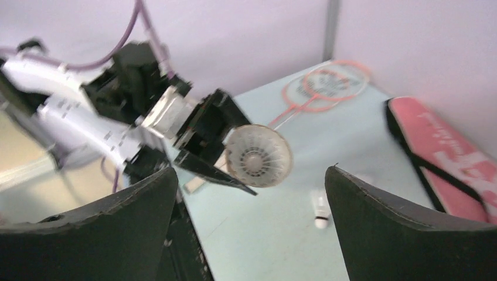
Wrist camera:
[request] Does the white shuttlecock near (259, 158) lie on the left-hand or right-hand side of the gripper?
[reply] Right.
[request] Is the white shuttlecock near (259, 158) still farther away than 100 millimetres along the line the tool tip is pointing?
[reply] No.
